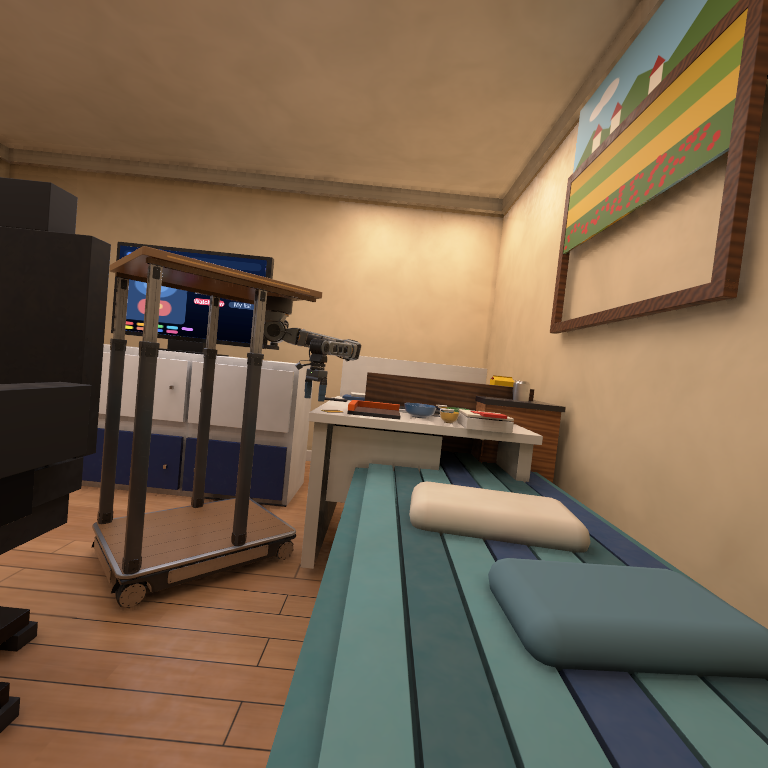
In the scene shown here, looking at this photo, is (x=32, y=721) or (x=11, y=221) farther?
(x=11, y=221)

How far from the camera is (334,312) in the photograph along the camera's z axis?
3801mm

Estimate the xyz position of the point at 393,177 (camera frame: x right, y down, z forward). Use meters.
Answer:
(0.086, -1.861, 3.498)

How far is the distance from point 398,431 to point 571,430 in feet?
3.050

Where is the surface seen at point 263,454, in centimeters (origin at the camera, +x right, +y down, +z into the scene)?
(-78.6, 46.0, 253.2)

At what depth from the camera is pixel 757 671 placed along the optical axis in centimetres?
62.3

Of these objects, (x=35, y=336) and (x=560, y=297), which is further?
(x=560, y=297)

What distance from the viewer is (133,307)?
2619 millimetres

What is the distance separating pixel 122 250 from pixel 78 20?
3.922 ft

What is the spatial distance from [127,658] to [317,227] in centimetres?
349.4

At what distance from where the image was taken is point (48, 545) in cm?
181.2

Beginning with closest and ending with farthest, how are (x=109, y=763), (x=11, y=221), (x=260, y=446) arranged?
(x=109, y=763) → (x=11, y=221) → (x=260, y=446)

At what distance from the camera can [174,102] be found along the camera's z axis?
274.5 centimetres

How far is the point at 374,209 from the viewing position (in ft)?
12.335

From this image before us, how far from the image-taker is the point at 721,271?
1.101m

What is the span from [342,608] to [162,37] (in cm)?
300.7

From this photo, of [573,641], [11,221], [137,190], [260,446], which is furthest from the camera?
[137,190]

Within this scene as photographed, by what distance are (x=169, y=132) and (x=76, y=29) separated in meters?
0.955

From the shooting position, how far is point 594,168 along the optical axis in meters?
1.911

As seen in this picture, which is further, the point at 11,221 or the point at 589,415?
the point at 589,415

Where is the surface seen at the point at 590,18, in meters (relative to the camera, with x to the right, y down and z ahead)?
(0.962, -1.703, 1.808)

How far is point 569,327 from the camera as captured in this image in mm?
1995

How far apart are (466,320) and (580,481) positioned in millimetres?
2223
